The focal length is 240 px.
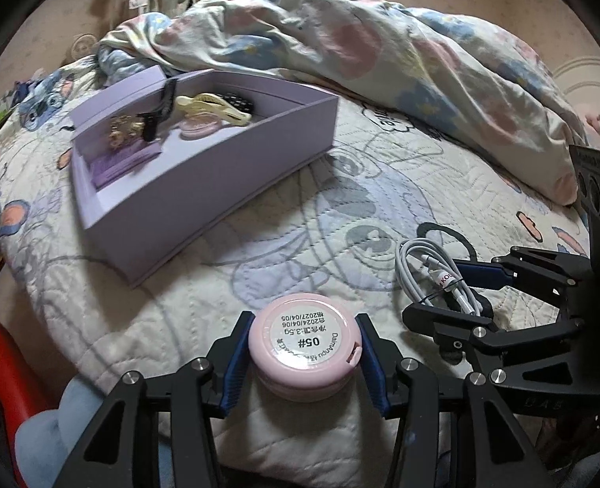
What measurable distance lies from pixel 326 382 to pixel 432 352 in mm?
83

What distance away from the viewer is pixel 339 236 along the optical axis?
0.587 feet

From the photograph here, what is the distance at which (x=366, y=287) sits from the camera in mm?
153

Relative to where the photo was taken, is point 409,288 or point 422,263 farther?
point 422,263

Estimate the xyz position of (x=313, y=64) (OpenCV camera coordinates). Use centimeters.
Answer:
(2.3, -34.3, 36.7)

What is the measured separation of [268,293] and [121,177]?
20.7 cm

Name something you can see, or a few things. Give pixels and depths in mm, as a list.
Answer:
- lilac box (209, 178): 141 mm
- round pink compact (302, 345): 91 mm
- crumpled floral duvet (402, 67): 306 mm
- patterned quilt (284, 233): 175 mm

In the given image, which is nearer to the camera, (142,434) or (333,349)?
(142,434)

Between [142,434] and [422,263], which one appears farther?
[422,263]

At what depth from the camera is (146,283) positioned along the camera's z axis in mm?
132

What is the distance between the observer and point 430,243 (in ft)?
0.500

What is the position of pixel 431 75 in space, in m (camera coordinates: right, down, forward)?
(0.229, -0.301, 0.301)

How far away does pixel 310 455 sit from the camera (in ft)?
0.278

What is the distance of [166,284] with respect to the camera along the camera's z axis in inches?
5.30

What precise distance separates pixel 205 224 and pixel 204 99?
196 mm

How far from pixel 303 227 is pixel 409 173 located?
0.529 feet

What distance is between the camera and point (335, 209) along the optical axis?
7.71 inches

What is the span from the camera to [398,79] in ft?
1.052
